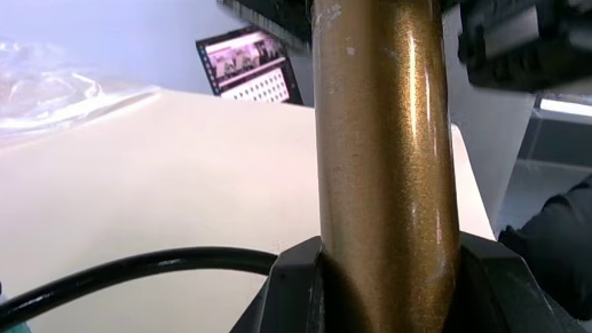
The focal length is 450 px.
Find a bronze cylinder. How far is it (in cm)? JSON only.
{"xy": [384, 135], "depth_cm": 7.7}
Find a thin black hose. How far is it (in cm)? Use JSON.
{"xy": [28, 306], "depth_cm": 11.6}
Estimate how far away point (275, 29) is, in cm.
11.8
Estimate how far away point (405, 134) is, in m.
0.078
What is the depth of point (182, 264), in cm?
12.5
